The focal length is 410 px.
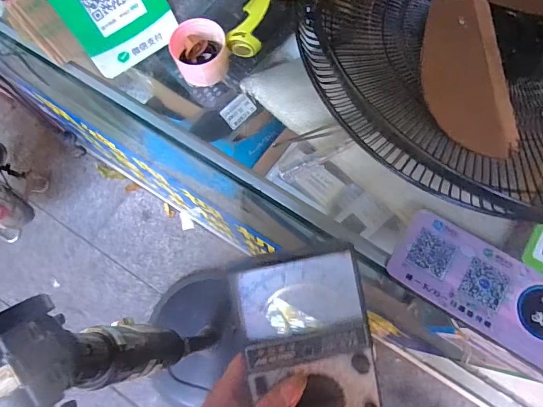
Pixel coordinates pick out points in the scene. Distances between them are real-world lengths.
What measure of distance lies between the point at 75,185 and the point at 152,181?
304 mm

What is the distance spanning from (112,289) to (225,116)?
3.578 ft

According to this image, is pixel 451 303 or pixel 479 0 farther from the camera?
pixel 479 0

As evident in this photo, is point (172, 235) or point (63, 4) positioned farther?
point (172, 235)

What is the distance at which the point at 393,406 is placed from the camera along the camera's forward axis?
1345 mm

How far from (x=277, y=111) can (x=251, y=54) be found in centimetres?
8.9

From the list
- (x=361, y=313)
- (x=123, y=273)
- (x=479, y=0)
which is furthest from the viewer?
(x=123, y=273)

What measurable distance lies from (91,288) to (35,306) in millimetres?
1127

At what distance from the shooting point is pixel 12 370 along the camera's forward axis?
1.043 ft

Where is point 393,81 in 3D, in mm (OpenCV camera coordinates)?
(143, -145, 474)

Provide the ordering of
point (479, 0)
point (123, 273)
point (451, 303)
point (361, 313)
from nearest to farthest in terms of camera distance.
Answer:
point (361, 313) → point (451, 303) → point (479, 0) → point (123, 273)

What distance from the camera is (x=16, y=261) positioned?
143.1 centimetres

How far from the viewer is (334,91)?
442 millimetres

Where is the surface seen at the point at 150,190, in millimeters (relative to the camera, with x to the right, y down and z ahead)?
(-438, -48, 1473)

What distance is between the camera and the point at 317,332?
0.343m

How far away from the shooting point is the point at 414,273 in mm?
430

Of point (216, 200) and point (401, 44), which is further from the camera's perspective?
point (216, 200)

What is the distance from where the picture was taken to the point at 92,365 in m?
0.480

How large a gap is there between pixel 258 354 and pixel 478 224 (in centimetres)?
30.1

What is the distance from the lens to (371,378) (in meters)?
0.355

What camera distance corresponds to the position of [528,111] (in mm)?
449

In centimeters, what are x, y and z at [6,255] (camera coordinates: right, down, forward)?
(-93.3, 18.1, 143.6)

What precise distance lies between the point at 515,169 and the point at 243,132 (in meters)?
0.343
